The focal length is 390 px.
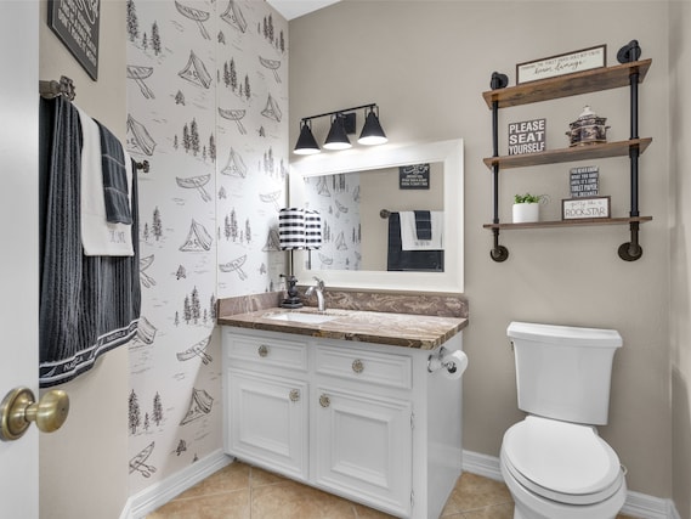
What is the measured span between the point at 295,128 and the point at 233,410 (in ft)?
6.13

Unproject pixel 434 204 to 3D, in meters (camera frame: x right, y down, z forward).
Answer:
(0.52, -0.32, 2.24)

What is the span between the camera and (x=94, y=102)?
3.99 feet

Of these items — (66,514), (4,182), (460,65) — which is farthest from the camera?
(460,65)

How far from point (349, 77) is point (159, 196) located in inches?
55.8

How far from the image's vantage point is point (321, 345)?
1892 millimetres

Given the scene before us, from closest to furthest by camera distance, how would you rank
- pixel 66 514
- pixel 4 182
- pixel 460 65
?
pixel 4 182
pixel 66 514
pixel 460 65

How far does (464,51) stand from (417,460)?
6.89 ft

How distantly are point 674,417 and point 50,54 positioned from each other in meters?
2.57

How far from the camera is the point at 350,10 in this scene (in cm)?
251

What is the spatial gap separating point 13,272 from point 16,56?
30 cm

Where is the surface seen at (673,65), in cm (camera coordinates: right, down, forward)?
(142, -84, 163)

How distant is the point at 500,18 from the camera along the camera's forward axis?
2.04 meters

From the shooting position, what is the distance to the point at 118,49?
141 cm

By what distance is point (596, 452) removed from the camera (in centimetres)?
142

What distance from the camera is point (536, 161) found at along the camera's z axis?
6.18 ft

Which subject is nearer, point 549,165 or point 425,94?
point 549,165

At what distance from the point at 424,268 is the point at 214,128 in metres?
1.43

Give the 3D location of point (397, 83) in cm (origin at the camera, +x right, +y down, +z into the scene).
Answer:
(32, -107, 235)

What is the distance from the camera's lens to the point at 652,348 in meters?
1.73

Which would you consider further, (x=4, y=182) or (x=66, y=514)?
(x=66, y=514)

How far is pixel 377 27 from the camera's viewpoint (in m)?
2.41

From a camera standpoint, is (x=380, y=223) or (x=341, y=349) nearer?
(x=341, y=349)
